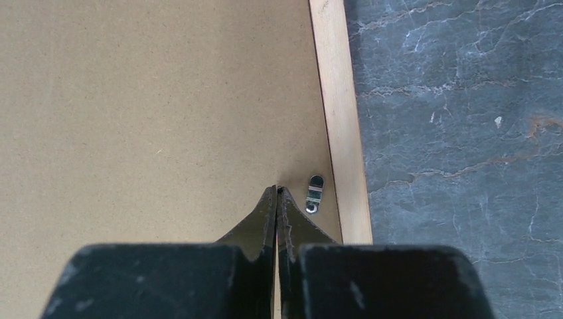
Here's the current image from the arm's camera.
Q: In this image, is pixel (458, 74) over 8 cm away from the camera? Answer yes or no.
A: yes
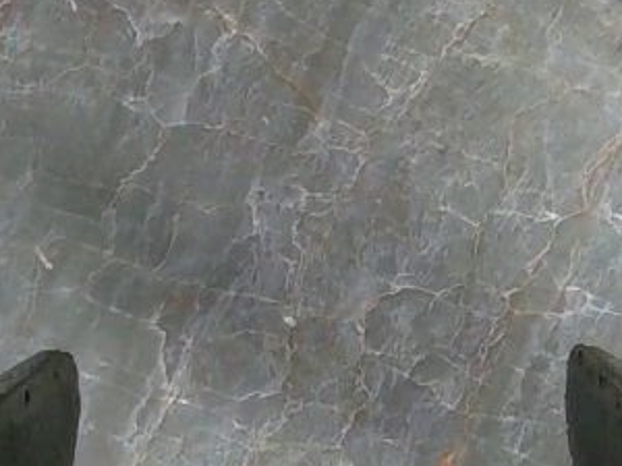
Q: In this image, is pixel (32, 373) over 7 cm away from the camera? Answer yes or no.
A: yes
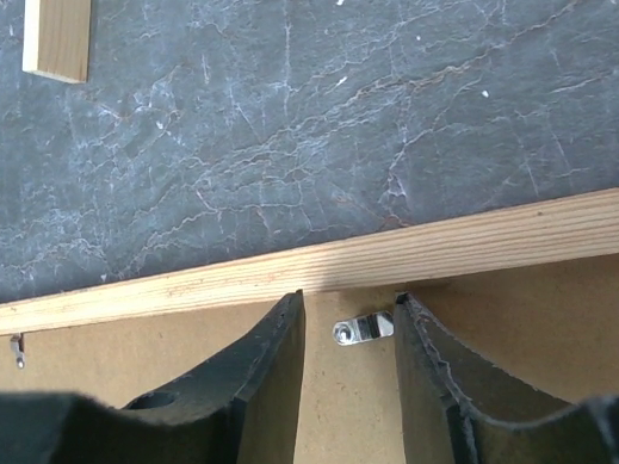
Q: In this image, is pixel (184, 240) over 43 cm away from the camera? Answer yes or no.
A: no
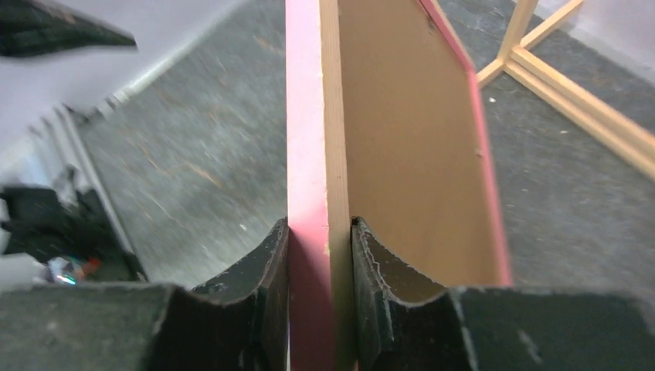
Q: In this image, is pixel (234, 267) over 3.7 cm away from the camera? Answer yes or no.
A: yes
